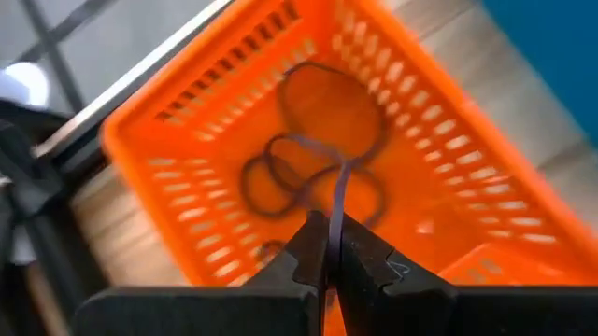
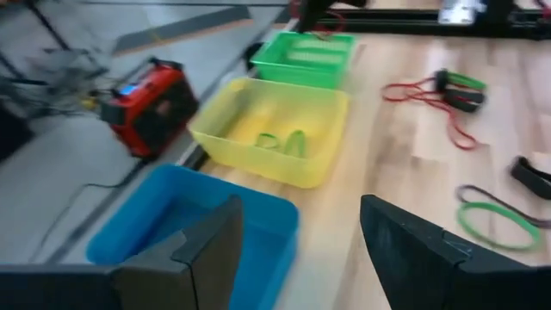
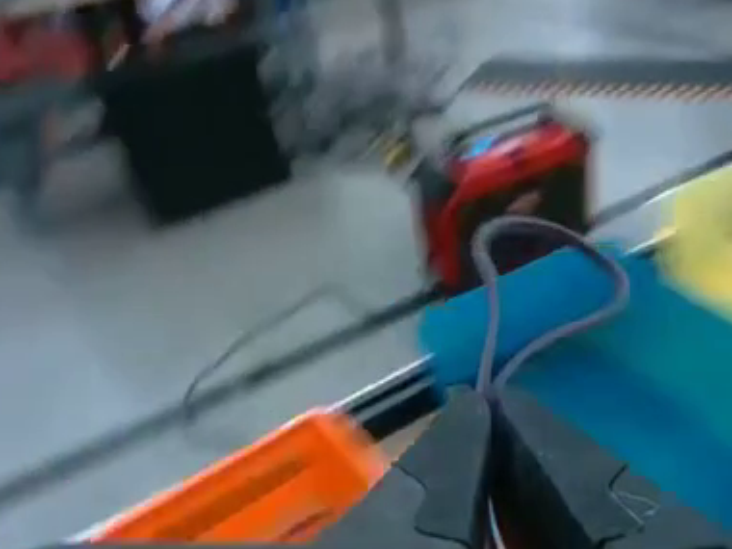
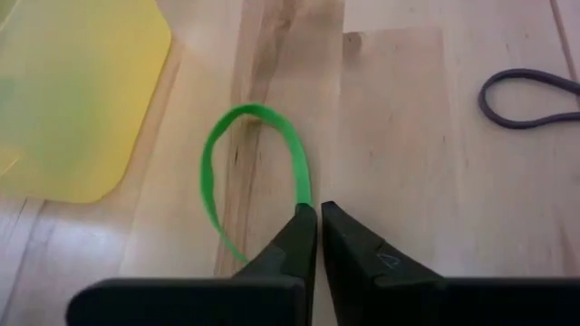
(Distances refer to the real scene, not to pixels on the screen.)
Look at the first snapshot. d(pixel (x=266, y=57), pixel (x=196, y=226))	3.2 inches.
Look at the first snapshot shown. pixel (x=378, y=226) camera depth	5.9 inches.
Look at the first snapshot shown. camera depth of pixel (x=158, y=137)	5.2 inches.
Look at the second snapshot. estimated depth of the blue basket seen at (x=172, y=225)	13.5 inches.
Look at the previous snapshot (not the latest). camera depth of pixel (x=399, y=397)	13.6 inches.
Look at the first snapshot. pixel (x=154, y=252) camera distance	7.0 inches.
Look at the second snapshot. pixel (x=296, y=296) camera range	10.7 inches.
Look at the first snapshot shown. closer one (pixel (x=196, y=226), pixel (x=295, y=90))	Pixel (x=196, y=226).
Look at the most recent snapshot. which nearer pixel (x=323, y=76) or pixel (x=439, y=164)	Pixel (x=439, y=164).
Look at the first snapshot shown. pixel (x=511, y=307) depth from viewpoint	1.4 inches.
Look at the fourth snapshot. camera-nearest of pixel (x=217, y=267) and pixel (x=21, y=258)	Pixel (x=217, y=267).
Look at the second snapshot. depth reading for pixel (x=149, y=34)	117.0 inches.
